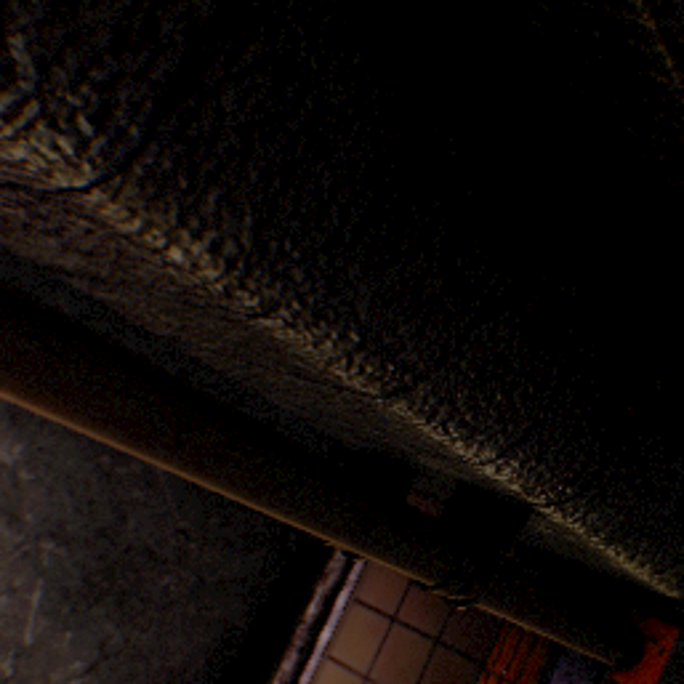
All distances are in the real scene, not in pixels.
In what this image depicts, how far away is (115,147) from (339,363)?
2.15 ft

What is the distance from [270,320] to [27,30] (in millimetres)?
665

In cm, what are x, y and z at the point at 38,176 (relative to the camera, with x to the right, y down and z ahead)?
(-48, -25, 170)

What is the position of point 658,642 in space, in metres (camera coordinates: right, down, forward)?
(1.37, 1.31, 3.38)

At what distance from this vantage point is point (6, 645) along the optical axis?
3882 mm

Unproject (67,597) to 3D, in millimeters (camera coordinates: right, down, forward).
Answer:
(-1185, 1172, 4025)

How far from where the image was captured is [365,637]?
452 centimetres

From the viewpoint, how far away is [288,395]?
2847 mm

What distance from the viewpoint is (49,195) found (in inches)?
71.0

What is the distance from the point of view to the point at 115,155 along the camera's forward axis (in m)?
1.61

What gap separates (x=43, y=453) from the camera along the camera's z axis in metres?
3.92

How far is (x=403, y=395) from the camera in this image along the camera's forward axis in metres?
2.12

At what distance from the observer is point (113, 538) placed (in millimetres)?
4128

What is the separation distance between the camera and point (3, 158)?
1701 mm
